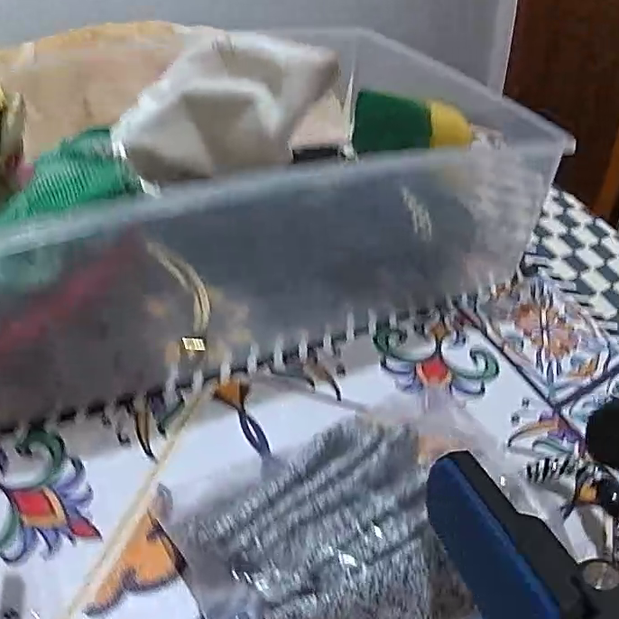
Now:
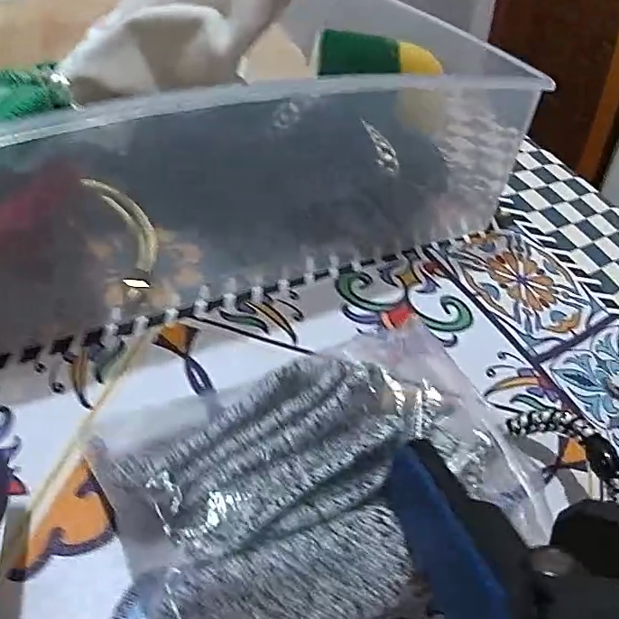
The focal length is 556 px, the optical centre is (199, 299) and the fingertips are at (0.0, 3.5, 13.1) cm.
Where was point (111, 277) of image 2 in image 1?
[169, 338]
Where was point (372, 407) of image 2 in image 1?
[409, 458]
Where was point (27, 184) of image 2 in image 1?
[98, 258]
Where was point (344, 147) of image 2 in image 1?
[383, 215]
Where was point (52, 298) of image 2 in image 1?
[110, 351]
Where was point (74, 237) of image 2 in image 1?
[132, 297]
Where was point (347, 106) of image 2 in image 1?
[389, 181]
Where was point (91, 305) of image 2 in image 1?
[151, 363]
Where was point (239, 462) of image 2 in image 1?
[296, 514]
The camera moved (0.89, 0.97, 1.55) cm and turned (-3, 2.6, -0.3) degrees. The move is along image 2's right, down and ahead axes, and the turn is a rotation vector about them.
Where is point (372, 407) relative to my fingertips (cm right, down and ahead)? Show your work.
In image 1: (409, 458)
Lens distortion: too large to triangulate
Depth ~ 12.0 cm
Right of the camera ~ 3.9 cm
Down from the camera ~ 2.4 cm
From the fingertips = (right, down, depth) - fingertips = (3.9, 2.4, 12.0) - (0.0, 3.5, 13.1) = (3.9, -1.1, -1.1) cm
Is that point where the fingertips would close? maybe
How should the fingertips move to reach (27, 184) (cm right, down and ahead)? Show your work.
In image 1: (98, 258)
Lens distortion: too large to triangulate
Depth ~ 12.1 cm
Right of the camera ~ -3.9 cm
Down from the camera ~ -2.6 cm
From the fingertips = (right, down, depth) - fingertips = (-3.9, -2.6, 12.1) - (0.0, 3.5, 13.1) = (-3.9, -6.1, -1.0) cm
Is that point where the fingertips would close? no
